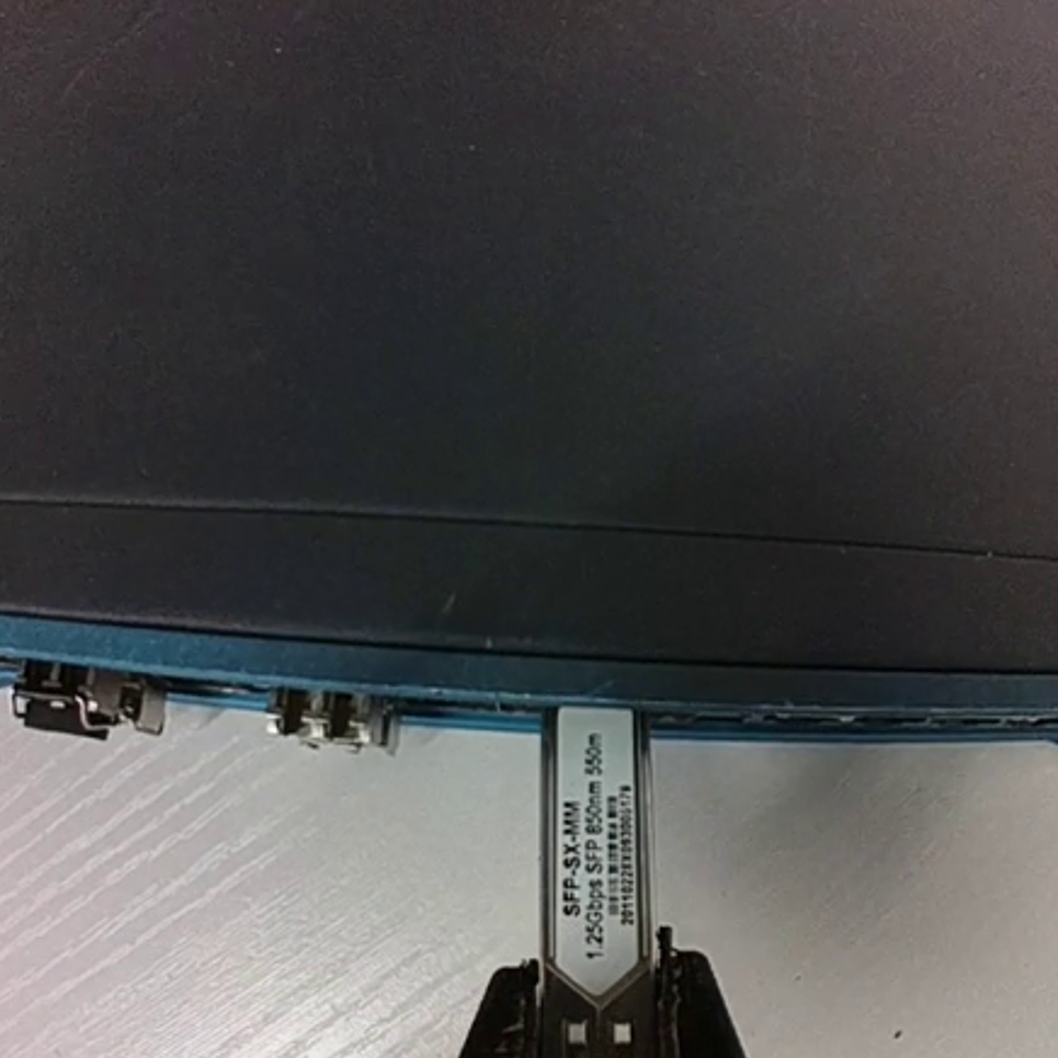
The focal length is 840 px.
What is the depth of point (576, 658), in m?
0.094
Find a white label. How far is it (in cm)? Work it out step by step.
Position in the image: (598, 816)
Edge pixels: (554, 854), (641, 852)
Span in pixels = √((641 − 554)² + (854 − 852)²) = 87 px
Physical span ≈ 1.0 cm
Distance = focal length × physical span ÷ span in pixels = 840 × 1.0 ÷ 87 = 9.7 cm
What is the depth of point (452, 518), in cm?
9.9
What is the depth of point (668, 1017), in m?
0.078
